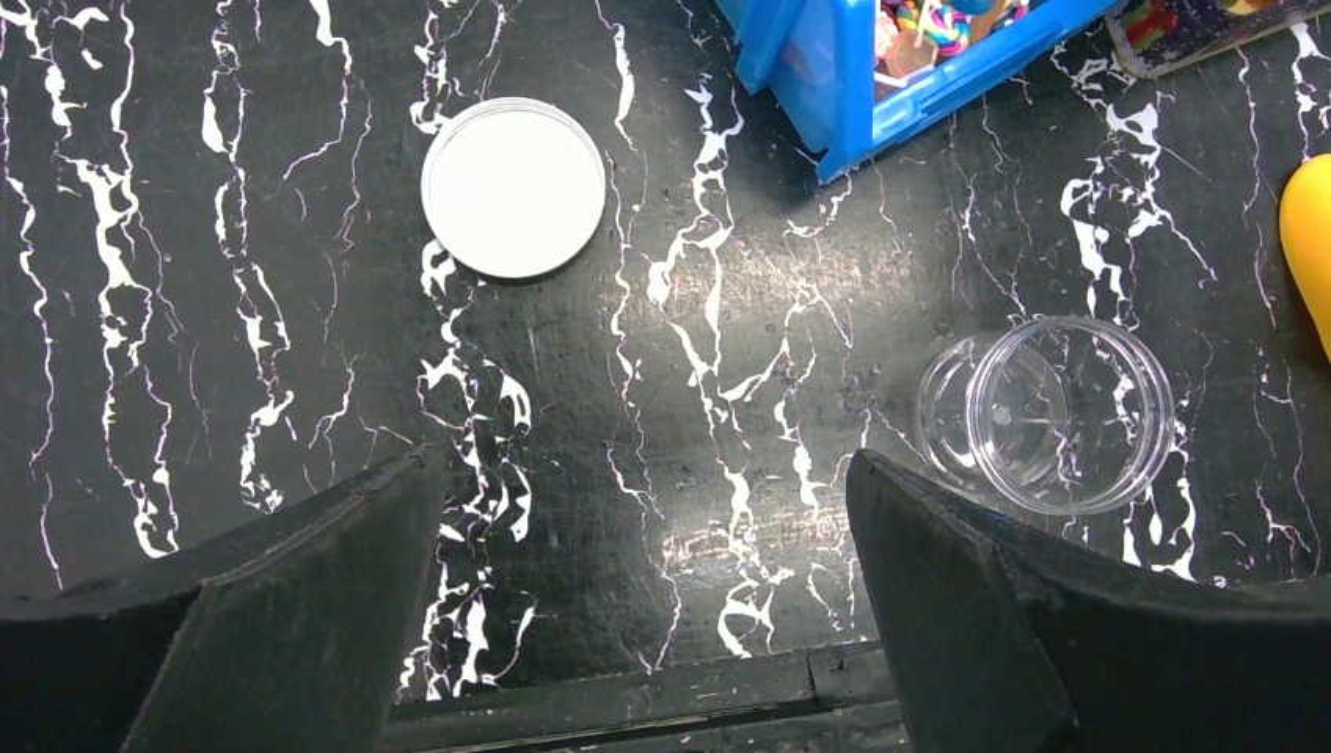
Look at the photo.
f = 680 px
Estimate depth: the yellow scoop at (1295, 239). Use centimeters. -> approximately 34.0 centimeters
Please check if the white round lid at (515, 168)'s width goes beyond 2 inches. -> yes
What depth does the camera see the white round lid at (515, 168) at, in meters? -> approximately 0.322 meters
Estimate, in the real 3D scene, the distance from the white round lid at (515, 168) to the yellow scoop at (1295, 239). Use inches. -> approximately 15.5 inches
